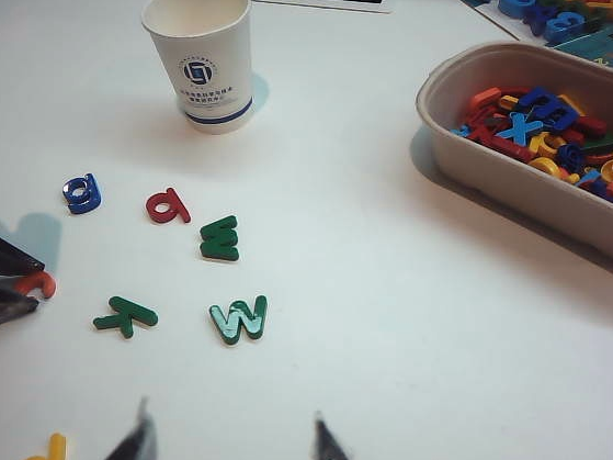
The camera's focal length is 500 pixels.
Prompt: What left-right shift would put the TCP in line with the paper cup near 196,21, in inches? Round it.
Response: 2 inches to the left

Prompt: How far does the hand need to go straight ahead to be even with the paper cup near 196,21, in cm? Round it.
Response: 33 centimetres

